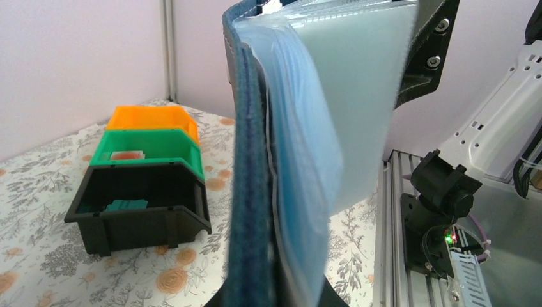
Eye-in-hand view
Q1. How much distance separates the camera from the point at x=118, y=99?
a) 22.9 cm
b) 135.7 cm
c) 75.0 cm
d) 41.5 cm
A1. c) 75.0 cm

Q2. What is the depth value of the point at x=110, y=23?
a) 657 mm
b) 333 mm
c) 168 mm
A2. a) 657 mm

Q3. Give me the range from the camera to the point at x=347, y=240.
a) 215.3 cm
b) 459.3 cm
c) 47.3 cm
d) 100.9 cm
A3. c) 47.3 cm

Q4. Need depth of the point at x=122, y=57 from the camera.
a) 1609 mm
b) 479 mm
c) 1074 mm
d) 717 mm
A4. d) 717 mm

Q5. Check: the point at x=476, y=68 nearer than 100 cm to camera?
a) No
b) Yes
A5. b) Yes

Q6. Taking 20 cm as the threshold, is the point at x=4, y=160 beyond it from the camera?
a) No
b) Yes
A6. b) Yes

